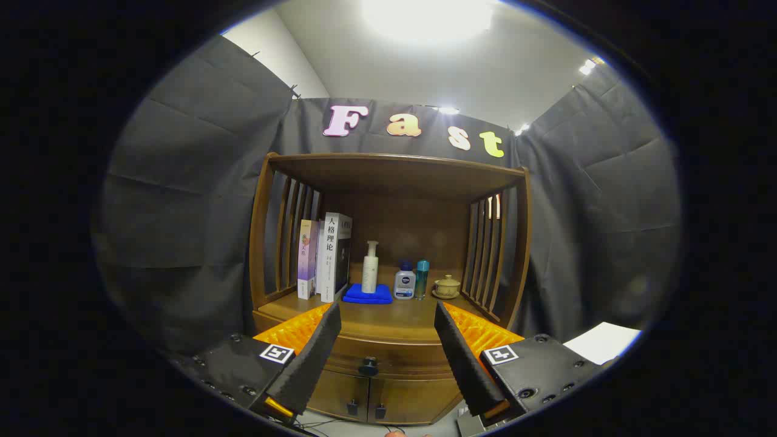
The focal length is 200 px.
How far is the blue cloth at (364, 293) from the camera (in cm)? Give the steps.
Physical size ~ 12.8 cm
Opposite edges: (345, 293), (391, 294)
Apparent size = sqrt((391 - 345)**2 + (294 - 293)**2) = 46 px
Depth = focal length * physical size / apparent size = 200 * 12.8 / 46 = 55.7 cm
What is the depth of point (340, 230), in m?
0.511
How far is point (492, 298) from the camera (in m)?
0.394
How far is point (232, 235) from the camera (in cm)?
71.2
